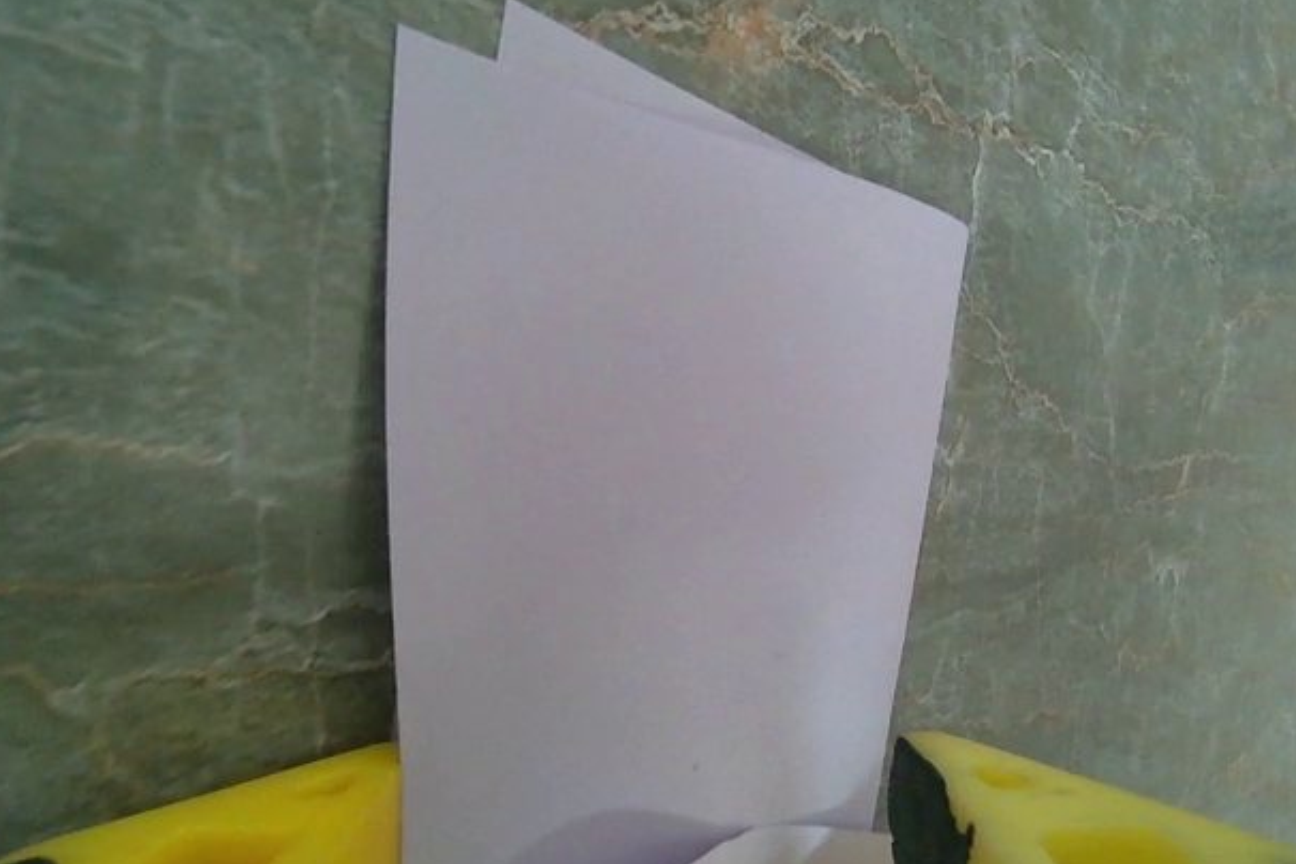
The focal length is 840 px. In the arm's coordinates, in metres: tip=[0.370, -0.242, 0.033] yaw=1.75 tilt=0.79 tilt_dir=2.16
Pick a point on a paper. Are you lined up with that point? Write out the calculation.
Paper: pixel (670, 332)
Going straight down, the gripper lands at: (561, 723)
Error right in the picture ≈ 0.019 m
Error up in the picture ≈ 0.049 m
Picture right, in the arm's axes = (cos(yaw), sin(yaw)) = (cos(1.75), sin(1.75)) = (-0.178, 0.984)
Picture up, in the arm's axes = (-sin(yaw), cos(yaw)) = (-0.984, -0.178)
Move = error right × picture right + error up × picture up = 0.019 × (-0.178, 0.984) + 0.049 × (-0.984, -0.178) = (-0.052, 0.010) m
Target = tip + move = (0.370, -0.242) + (-0.052, 0.010) = (0.318, -0.232) m
Length of the move = √((-0.052)² + 0.010²) = 0.053 m
Lined up (within 0.02 m)? 0.053 ≥ 0.02, so no
